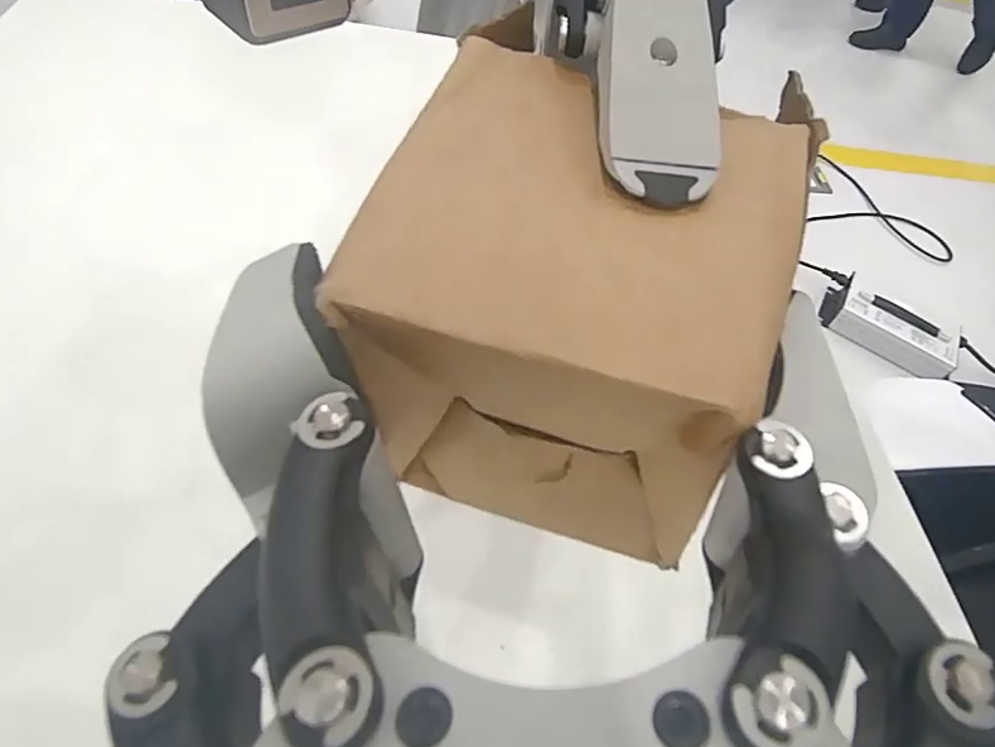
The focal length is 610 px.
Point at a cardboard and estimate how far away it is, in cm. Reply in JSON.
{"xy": [561, 355], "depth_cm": 9.4}
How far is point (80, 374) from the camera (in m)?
0.270
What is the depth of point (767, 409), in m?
0.099
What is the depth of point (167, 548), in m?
0.231
